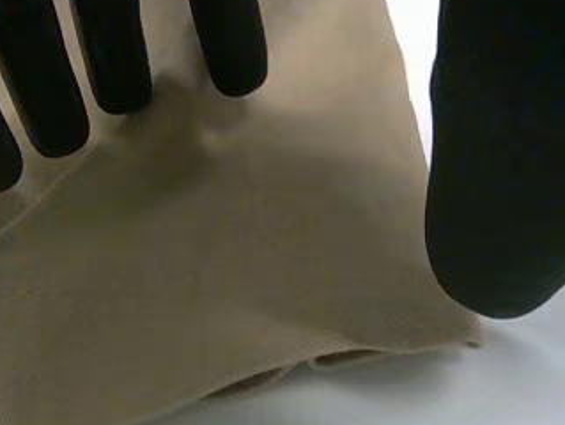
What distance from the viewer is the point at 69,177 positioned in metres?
0.170

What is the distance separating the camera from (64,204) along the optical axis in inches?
6.52

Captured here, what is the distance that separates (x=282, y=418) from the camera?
0.131m

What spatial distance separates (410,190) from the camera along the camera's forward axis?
16.0 cm

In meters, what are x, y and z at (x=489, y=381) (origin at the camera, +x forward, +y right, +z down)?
(0.131, 0.038, 0.031)

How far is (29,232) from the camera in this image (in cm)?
16.1

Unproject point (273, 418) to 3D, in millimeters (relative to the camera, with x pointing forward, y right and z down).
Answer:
(131, -2, 39)

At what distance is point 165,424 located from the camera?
0.132 meters

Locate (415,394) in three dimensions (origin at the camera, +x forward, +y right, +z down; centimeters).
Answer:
(13.1, 2.5, 3.4)

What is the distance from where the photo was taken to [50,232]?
0.530ft

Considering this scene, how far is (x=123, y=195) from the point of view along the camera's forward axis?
6.62 inches

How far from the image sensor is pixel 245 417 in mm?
131
